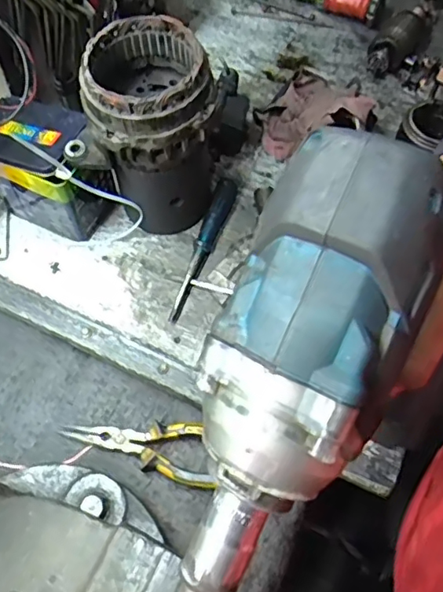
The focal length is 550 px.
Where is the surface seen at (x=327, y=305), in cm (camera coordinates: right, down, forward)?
(3.2, 0.2, 17.4)

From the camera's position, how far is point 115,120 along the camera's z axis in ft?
1.650

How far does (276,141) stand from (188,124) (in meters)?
0.265

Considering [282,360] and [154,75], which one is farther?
[154,75]

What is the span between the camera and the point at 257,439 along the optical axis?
0.597 ft

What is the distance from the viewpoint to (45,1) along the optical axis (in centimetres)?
53.7

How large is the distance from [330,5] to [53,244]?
1.948ft

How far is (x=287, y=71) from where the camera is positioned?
832mm

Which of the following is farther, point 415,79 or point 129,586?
point 415,79

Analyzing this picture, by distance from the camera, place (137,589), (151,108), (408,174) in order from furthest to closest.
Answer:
1. (151,108)
2. (137,589)
3. (408,174)

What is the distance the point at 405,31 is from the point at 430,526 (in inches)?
25.11

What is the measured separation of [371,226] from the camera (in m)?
0.167

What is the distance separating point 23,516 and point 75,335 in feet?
1.021

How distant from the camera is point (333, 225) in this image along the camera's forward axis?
170mm

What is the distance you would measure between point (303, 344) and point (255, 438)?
0.112 ft

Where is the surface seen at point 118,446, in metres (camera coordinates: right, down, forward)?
(-0.110, 0.158, 0.599)

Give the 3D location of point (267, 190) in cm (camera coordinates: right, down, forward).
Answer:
(5.8, -13.5, 70.1)

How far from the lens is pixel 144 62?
0.578 m

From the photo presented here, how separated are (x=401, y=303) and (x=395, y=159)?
0.142 ft

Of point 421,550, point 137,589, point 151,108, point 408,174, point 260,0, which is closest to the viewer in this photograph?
point 408,174

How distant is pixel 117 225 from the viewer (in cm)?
70.6

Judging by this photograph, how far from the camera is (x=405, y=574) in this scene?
0.593 m

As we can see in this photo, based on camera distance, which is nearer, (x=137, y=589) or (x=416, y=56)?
(x=137, y=589)
